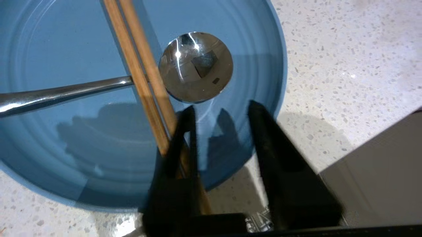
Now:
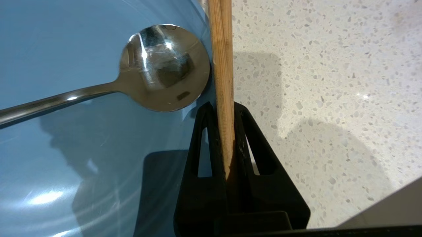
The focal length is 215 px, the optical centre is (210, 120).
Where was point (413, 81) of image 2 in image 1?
[375, 49]
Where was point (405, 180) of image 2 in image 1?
[372, 132]
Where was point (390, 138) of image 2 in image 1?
[358, 98]
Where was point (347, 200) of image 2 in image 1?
[324, 152]
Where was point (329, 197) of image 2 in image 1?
[308, 150]
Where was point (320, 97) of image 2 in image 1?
[295, 68]
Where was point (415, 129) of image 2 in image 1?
[379, 89]
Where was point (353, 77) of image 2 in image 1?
[323, 49]
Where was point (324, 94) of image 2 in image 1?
[299, 66]
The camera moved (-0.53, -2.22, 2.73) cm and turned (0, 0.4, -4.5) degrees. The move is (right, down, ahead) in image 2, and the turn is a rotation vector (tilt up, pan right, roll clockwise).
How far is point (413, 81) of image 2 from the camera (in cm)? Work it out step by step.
Same point in image 1: (375, 49)
Lens distortion: small
Corrected for the turn = (375, 49) rotated by (0, -0.4, 4.5) degrees = (378, 62)
Disparity in x = 378 - 413 = -35 px
Pixels from centre = 378 - 210 = 168 px
Depth = (focal length * move right - pixels from centre * move ahead) / disparity = (215 * (-0.53) - 168 * 2.73) / (-35) = (-113.95 - 458.64) / (-35) = -572.59 / (-35) = 16.4 cm
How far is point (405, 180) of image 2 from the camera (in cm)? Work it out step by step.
Same point in image 1: (372, 132)
Lens distortion: small
Corrected for the turn = (372, 132) rotated by (0, -0.4, 4.5) degrees = (368, 144)
Disparity in x = 368 - 405 = -37 px
Pixels from centre = 368 - 210 = 158 px
Depth = (focal length * move right - pixels from centre * move ahead) / disparity = (215 * (-0.53) - 158 * 2.73) / (-37) = (-113.95 - 431.34) / (-37) = -545.29 / (-37) = 14.7 cm
